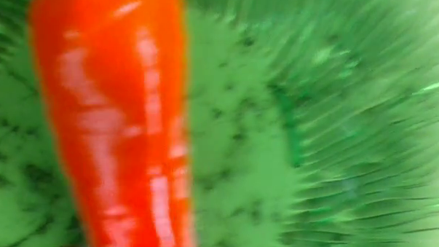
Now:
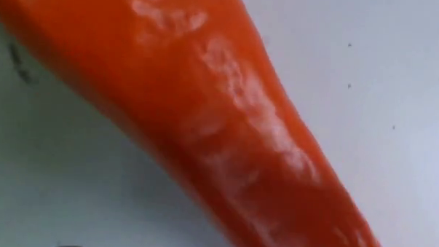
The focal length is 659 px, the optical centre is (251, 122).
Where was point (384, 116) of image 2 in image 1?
out of view
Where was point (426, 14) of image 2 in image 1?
out of view
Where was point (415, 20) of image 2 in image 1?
out of view
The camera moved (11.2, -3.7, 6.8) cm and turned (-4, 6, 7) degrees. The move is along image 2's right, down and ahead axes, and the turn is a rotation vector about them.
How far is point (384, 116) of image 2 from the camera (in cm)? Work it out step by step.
In image 1: out of view, so can't triangulate
Depth ≈ 16.5 cm
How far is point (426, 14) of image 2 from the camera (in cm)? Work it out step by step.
In image 1: out of view, so can't triangulate
Depth ≈ 16.3 cm
